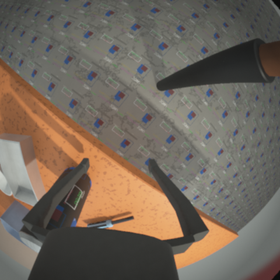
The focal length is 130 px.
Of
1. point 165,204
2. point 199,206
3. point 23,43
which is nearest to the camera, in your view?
point 165,204

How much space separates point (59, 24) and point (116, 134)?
1278mm

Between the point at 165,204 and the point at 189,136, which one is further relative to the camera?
the point at 189,136

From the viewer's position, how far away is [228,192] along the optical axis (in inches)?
58.64

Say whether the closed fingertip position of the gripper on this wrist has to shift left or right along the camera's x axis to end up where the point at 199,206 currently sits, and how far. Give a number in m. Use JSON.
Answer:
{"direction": "right", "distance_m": 0.909}

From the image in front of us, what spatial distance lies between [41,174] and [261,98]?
2.09 meters

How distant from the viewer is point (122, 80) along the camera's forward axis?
932 mm

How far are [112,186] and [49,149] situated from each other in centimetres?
12.1

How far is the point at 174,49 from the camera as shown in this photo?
0.87 metres

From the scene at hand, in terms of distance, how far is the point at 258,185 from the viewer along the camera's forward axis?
1586 mm

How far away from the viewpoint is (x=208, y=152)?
3.966 feet

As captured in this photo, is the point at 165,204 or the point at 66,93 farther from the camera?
the point at 66,93

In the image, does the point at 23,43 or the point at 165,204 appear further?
the point at 23,43

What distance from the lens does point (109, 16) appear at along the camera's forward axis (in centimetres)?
71.1

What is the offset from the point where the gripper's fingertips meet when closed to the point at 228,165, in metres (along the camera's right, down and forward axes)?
(1.155, 0.289, 1.143)

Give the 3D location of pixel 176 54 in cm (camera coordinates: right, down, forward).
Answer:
(33.5, -72.6, 88.3)

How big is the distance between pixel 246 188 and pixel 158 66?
7.613ft

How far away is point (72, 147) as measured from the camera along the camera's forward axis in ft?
0.54

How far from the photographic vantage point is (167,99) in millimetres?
1010

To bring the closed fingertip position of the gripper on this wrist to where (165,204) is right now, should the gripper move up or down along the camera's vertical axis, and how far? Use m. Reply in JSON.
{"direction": "down", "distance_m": 0.091}

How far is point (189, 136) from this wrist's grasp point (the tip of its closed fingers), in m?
1.10

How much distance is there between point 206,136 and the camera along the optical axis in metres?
1.15

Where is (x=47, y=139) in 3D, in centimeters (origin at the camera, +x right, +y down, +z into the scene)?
(-14.2, 0.0, 15.9)

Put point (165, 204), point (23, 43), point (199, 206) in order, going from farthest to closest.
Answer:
1. point (199, 206)
2. point (23, 43)
3. point (165, 204)

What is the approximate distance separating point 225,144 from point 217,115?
14.16 inches

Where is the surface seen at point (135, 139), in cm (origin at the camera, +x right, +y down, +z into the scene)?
(-3.8, -0.8, 110.5)

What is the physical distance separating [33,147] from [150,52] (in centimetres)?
106.2
